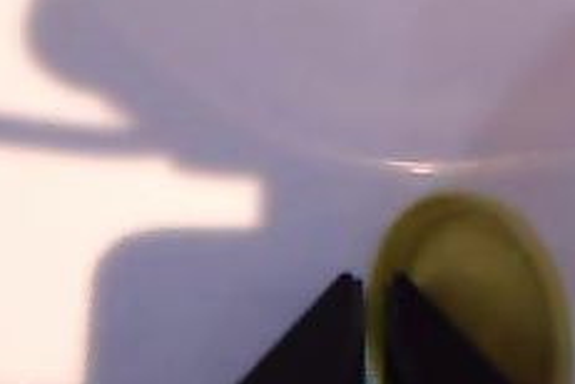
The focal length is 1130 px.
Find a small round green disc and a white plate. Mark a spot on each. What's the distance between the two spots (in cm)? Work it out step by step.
Small round green disc: pixel (464, 248), depth ≈ 14.4 cm
White plate: pixel (58, 31), depth ≈ 15.3 cm
Difference across the image ≈ 6.1 cm
Depth difference = 15.3 - 14.4 = 0.9 cm
Total distance = sqrt(difference across the image^2 + depth difference^2) = sqrt(6.1^2 + 0.9^2) = 6.2 cm
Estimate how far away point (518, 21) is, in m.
0.15
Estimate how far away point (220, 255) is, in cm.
14.7
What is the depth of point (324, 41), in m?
0.15
